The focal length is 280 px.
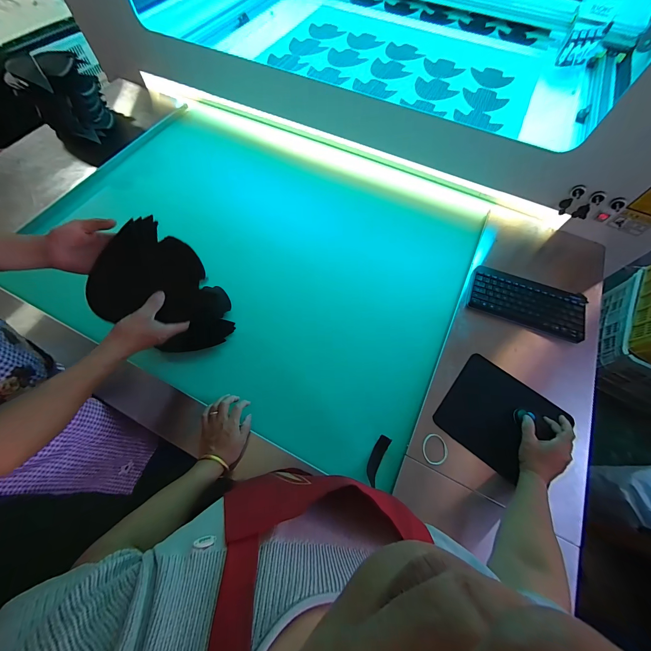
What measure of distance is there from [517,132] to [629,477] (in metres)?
1.334

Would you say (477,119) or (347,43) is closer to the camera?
(477,119)

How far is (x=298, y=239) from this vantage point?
1177mm

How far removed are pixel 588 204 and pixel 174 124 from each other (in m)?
1.429

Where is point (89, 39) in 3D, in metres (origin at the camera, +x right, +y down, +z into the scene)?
(-0.957, -1.161, 1.117)

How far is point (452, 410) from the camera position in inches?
24.51

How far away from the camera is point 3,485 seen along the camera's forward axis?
0.472m

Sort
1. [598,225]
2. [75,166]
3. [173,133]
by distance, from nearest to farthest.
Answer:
[598,225]
[75,166]
[173,133]

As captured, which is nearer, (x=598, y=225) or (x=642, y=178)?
(x=642, y=178)

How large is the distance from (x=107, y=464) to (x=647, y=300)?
2.176m

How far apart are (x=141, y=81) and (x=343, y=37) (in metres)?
1.035

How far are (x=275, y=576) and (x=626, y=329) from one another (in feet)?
6.033

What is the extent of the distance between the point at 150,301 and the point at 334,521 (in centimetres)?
49.3

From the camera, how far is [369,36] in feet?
4.791

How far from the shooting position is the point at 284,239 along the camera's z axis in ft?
3.871

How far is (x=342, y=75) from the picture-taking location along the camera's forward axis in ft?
4.192

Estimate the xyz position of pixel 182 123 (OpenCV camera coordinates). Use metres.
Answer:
(-0.564, -0.798, 1.089)

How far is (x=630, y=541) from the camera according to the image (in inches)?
31.44

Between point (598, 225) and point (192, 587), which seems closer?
point (192, 587)

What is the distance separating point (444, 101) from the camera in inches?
47.60

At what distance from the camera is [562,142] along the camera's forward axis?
3.462ft

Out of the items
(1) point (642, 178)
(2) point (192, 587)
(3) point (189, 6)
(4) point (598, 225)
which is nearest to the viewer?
(2) point (192, 587)

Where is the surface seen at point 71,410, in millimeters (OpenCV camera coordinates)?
(-382, 127, 415)
